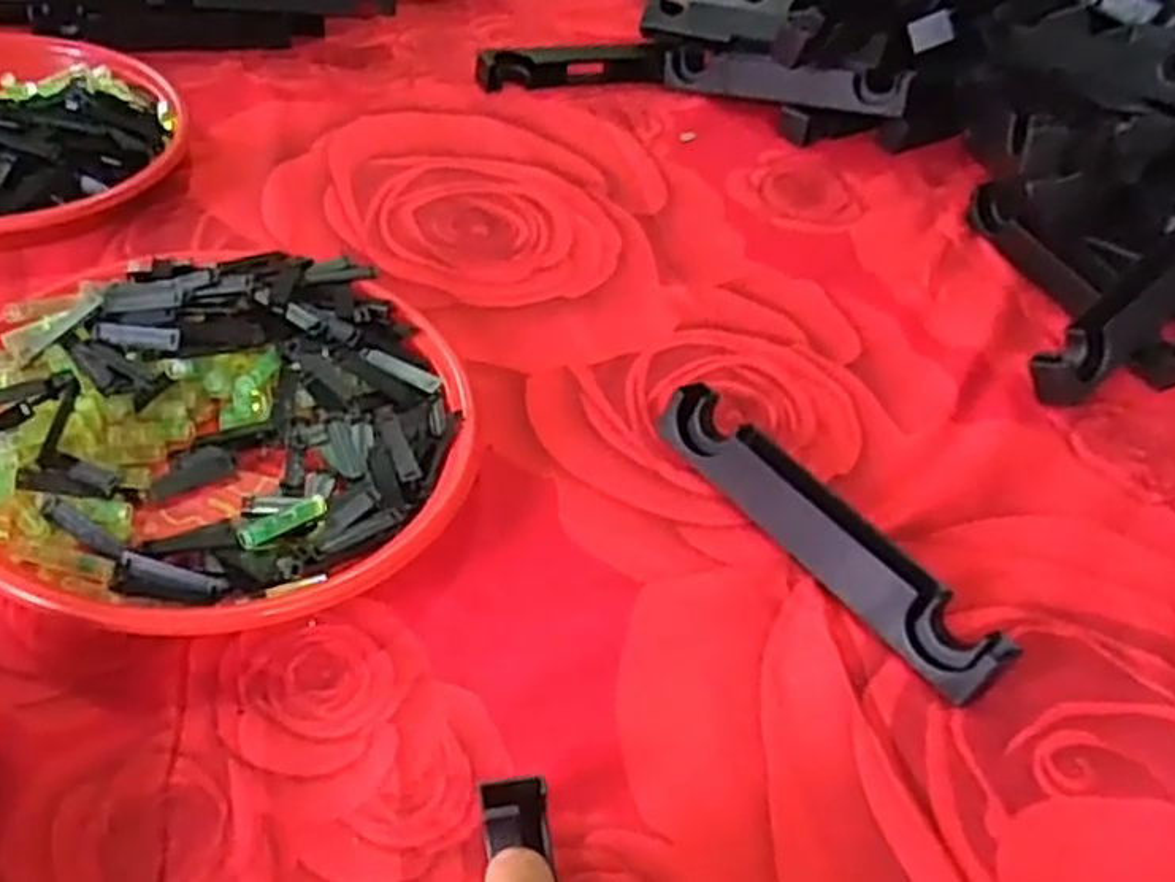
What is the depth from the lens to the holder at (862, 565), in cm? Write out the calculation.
Edge pixels: (665, 406), (993, 681)
Actual size parallel to the image plane ≈ 20.4 cm
Apparent size = √((993 − 665)² + (681 − 406)²) = 428 px
Focal length ≈ 1030 px
Distance from the camera = focal length × actual size / apparent size = 1030 × 20.4 / 428 = 49.1 cm
